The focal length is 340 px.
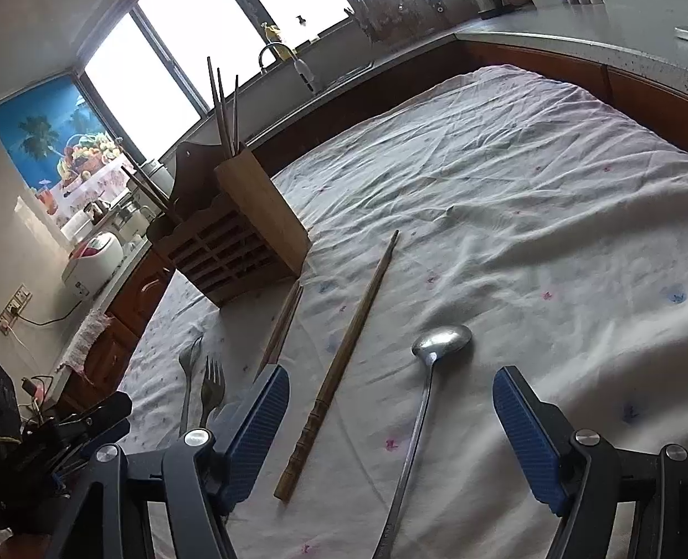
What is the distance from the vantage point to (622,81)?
0.823 ft

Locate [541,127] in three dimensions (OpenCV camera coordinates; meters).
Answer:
(0.189, -0.152, 0.269)

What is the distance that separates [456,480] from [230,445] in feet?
0.34

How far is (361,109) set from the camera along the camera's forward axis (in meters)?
1.17

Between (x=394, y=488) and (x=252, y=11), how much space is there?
2.04 metres

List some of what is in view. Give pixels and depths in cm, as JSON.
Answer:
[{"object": "spoon", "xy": [420, 409], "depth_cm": 16.0}]

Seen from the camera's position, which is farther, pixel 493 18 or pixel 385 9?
pixel 385 9

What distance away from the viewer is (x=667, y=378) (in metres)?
0.09

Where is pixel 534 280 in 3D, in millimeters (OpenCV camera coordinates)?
(107, 1, 171)

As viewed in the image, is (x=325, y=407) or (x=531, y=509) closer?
(x=531, y=509)

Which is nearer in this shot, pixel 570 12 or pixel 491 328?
pixel 491 328

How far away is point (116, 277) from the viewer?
1160 millimetres

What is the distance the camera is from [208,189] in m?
0.33

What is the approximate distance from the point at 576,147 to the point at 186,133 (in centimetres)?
211.2

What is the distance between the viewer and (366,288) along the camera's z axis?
25.1cm

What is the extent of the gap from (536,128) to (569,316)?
0.743 feet

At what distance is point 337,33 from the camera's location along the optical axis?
1.42 meters

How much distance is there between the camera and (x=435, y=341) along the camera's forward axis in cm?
18.0
